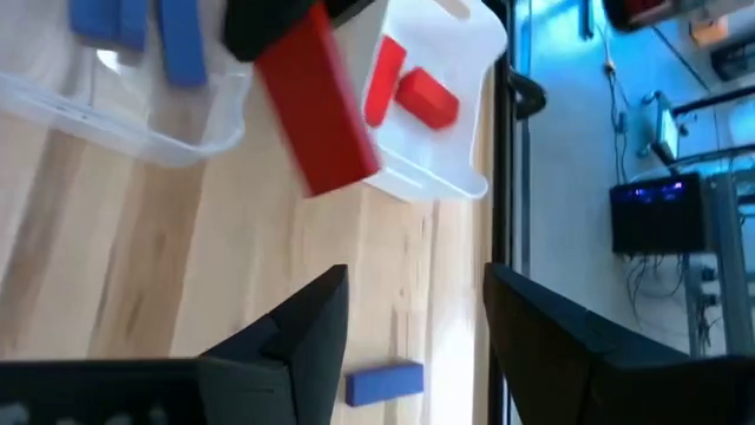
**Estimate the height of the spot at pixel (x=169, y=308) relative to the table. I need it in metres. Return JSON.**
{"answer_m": 0.000}

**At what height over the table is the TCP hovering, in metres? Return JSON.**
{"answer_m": 0.208}

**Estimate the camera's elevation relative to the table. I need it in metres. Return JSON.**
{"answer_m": 0.291}

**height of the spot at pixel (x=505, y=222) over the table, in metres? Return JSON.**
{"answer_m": 0.015}

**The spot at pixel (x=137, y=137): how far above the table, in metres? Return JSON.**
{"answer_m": 0.020}

